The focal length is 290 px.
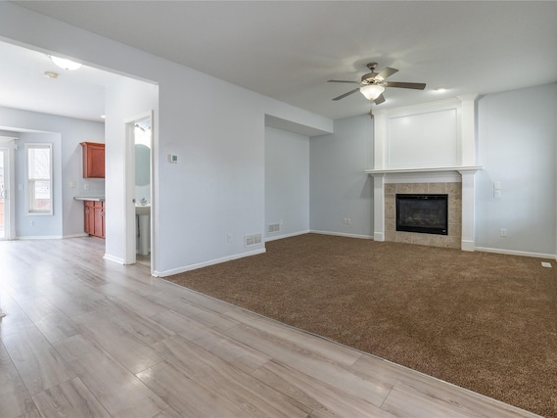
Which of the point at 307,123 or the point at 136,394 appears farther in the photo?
the point at 307,123

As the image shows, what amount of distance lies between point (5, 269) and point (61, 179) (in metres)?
3.49

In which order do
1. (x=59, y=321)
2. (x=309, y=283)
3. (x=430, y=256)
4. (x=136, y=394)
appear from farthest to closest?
(x=430, y=256)
(x=309, y=283)
(x=59, y=321)
(x=136, y=394)

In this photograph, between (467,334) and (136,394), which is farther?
(467,334)

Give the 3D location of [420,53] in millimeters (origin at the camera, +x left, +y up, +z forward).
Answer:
(-1764, 1927, 3483)

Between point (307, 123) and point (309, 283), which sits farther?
point (307, 123)

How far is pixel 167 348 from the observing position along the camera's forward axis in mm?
2068

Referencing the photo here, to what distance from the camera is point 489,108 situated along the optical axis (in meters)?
4.96

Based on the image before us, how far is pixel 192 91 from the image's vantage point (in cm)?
411

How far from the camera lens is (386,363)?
71.8 inches

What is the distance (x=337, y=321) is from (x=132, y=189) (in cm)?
364

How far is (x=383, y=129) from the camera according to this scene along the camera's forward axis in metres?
6.19

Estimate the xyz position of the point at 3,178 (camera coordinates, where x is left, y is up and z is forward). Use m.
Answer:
(6.26, 0.69, 6.86)

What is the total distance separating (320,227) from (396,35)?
4.96 m

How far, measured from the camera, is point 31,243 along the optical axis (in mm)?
6383

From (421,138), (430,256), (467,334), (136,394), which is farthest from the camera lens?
(421,138)

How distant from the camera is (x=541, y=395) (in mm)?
1472

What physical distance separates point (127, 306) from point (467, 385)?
2.82 m

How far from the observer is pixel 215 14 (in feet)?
9.14

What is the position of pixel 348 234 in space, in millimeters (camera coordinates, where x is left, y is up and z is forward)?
(-1703, -618, 6911)

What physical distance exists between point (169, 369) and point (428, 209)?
549cm

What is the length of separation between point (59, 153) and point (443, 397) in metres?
8.51

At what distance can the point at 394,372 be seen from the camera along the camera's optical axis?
1727 mm
